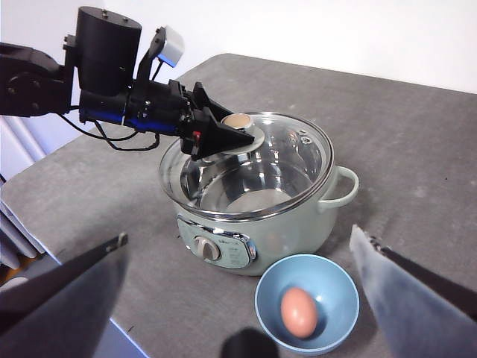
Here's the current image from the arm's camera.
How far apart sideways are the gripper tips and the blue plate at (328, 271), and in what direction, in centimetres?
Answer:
10.7 centimetres to the right
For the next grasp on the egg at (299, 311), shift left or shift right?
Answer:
right
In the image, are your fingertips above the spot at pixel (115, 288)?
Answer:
yes
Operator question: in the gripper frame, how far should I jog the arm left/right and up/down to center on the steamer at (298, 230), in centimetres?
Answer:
6.8 centimetres to the right; 14.2 centimetres down
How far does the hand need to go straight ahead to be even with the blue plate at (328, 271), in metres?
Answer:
0.238 metres
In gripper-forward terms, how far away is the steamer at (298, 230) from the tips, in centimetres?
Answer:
25.3 centimetres
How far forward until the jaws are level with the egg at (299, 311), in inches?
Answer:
7.8 inches
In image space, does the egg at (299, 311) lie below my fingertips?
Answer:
yes
